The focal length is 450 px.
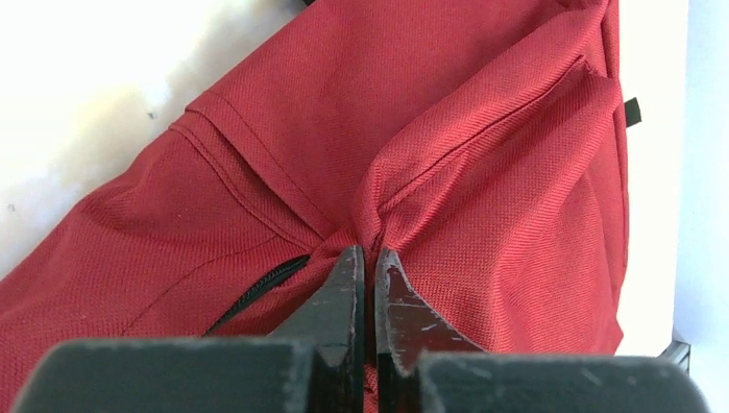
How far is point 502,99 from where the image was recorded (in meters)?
0.176

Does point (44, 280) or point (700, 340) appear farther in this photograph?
point (700, 340)

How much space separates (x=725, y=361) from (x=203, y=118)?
835 millimetres

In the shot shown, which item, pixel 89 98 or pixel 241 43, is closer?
pixel 89 98

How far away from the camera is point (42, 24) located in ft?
0.555

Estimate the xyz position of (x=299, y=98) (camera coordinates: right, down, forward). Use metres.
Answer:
(-0.026, -0.043, 0.181)

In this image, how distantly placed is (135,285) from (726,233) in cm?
75.9

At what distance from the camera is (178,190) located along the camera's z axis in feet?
0.548

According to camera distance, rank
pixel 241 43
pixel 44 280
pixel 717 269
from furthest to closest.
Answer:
pixel 717 269
pixel 241 43
pixel 44 280

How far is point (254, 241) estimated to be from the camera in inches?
6.70

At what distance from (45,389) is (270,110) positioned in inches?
6.05

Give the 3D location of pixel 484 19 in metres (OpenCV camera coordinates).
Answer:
(0.056, -0.087, 0.207)

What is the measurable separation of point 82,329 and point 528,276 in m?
0.159

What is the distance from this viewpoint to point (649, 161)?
53.3 cm

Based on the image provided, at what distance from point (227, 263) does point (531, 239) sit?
0.114 meters

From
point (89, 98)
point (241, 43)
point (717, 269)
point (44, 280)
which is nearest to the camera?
point (44, 280)

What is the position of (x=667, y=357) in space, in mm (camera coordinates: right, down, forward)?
(469, 233, 685)

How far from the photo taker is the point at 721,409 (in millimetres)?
696

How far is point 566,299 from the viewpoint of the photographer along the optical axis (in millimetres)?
196

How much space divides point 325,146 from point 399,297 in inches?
3.70

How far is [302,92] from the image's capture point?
182 millimetres

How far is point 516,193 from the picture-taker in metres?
0.169

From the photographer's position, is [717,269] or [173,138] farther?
[717,269]
